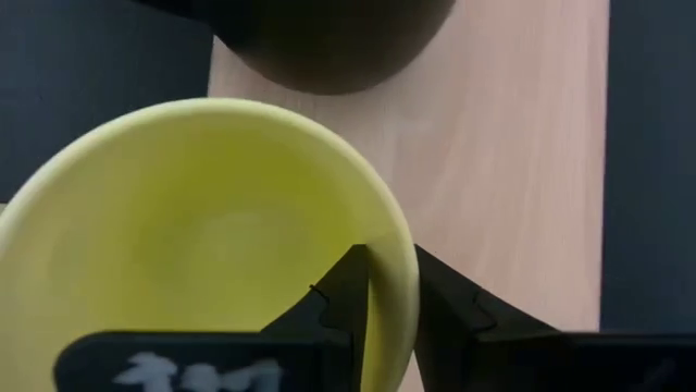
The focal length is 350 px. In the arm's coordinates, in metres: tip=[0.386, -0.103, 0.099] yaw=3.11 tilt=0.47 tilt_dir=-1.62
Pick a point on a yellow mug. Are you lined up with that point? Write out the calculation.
Yellow mug: at (177, 227)
Where the gripper would land: (381, 258)
Gap right in the image ≈ -0.067 m
Gap up in the image ≈ 0.010 m
Image right, in the arm's axes = (cos(yaw), sin(yaw)) = (cos(3.11), sin(3.11)) = (-1.000, 0.032)
Image up, in the arm's axes = (-sin(yaw), cos(yaw)) = (-0.032, -1.000)
Move = gap right · image right + gap up · image up = -0.067 · (-1.000, 0.032) + 0.010 · (-0.032, -1.000) = (0.067, -0.012) m
New position = tip + move = (0.386, -0.103) + (0.067, -0.012) = (0.453, -0.115) m
Length of the move = √(0.067² + (-0.012)²) = 0.068 m
Lined up (within 0.02 m)? 0.068 ≥ 0.02, so no
